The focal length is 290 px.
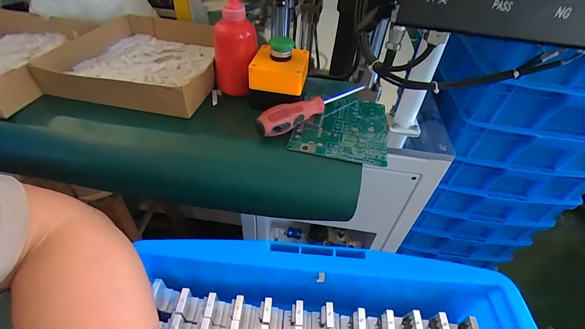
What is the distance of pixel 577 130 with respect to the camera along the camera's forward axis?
64.6cm

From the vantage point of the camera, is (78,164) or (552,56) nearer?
(552,56)

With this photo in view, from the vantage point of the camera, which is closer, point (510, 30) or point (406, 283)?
point (510, 30)

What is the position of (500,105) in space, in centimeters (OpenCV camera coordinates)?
(45.9, -13.1, 63.7)

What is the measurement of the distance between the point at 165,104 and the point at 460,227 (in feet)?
3.06

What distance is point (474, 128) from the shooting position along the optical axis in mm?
682

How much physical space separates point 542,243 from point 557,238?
0.07 m

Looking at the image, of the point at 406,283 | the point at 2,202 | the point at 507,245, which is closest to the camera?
the point at 2,202

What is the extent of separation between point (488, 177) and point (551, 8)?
63.6 centimetres

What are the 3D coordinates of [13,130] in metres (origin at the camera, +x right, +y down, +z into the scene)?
(-0.357, -0.043, 0.370)

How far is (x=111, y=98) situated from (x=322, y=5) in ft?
3.43

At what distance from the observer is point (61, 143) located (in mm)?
378

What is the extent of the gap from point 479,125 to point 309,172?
53.0cm

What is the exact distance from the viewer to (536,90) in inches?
23.76

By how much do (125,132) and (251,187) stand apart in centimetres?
18.3

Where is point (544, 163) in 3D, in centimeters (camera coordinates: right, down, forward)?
(62.8, -0.2, 71.9)

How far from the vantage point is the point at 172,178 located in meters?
0.38

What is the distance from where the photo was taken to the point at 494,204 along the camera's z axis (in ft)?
2.72

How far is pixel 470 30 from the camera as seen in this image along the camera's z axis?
0.824ft

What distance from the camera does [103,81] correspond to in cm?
36.7

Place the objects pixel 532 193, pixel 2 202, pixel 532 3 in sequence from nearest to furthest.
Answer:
pixel 2 202 < pixel 532 3 < pixel 532 193

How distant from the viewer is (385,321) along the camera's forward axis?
0.31m

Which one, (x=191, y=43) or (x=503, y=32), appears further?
(x=191, y=43)
